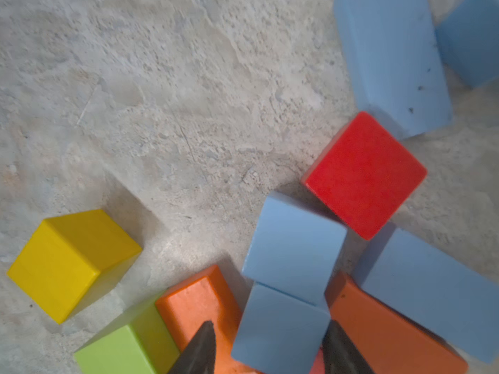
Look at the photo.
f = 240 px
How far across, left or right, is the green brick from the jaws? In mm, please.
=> 61 left
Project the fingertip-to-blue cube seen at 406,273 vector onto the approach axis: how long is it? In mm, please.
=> 15
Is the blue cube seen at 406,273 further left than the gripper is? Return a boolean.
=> false
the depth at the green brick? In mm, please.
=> 100
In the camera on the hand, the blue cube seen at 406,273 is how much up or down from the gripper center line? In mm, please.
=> 14 up
